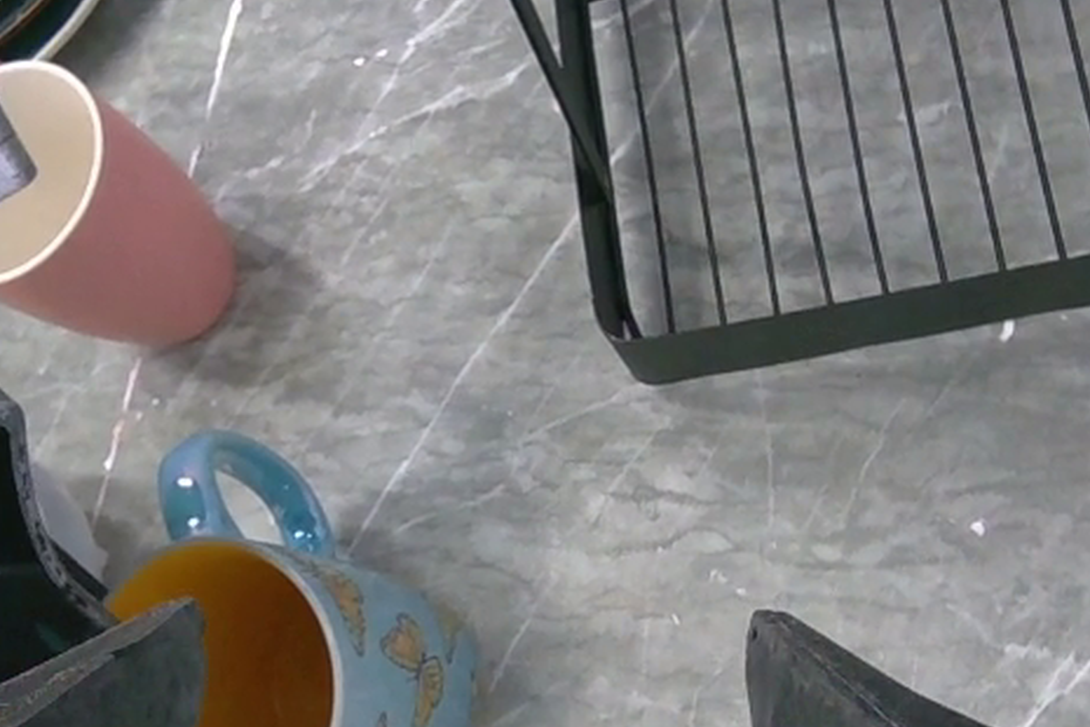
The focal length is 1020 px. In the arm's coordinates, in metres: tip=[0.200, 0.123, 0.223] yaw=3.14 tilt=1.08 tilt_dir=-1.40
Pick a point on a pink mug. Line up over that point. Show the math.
Pink mug: at (99, 252)
Going straight down, the gripper lands at: (692, 660)
Offset right in the image ~ -0.183 m
Offset up in the image ~ 0.138 m
Image right, in the arm's axes = (cos(yaw), sin(yaw)) = (cos(3.14), sin(3.14)) = (-1.000, 0.002)
Image up, in the arm's axes = (-sin(yaw), cos(yaw)) = (-0.002, -1.000)
Move = offset right * image right + offset up * image up = -0.183 * (-1.000, 0.002) + 0.138 * (-0.002, -1.000) = (0.183, -0.138) m
New position = tip + move = (0.200, 0.123) + (0.183, -0.138) = (0.383, -0.015) m
Length of the move = sqrt(0.183**2 + (-0.138)**2) = 0.229 m
Lined up before moving (within 0.02 m)? 0.229 >= 0.02, so no
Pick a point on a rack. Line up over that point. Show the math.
Rack: at (955, 134)
Going straight down, the gripper lands at: (692, 660)
Offset right in the image ~ 0.098 m
Offset up in the image ~ 0.179 m
Image right, in the arm's axes = (cos(yaw), sin(yaw)) = (cos(3.14), sin(3.14)) = (-1.000, 0.002)
Image up, in the arm's axes = (-sin(yaw), cos(yaw)) = (-0.002, -1.000)
Move = offset right * image right + offset up * image up = 0.098 * (-1.000, 0.002) + 0.179 * (-0.002, -1.000) = (-0.098, -0.179) m
New position = tip + move = (0.200, 0.123) + (-0.098, -0.179) = (0.102, -0.056) m
Length of the move = sqrt((-0.098)**2 + (-0.179)**2) = 0.204 m
Lined up before moving (within 0.02 m)? 0.204 >= 0.02, so no
